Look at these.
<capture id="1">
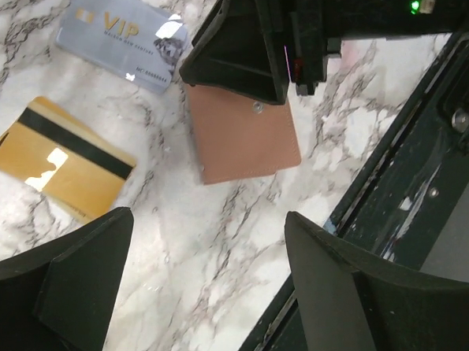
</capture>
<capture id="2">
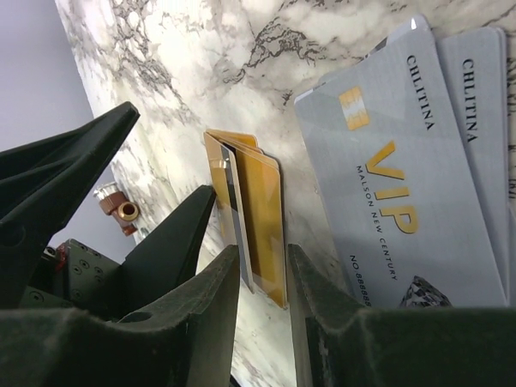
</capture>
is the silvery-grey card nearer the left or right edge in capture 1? left
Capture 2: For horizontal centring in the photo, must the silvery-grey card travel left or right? left
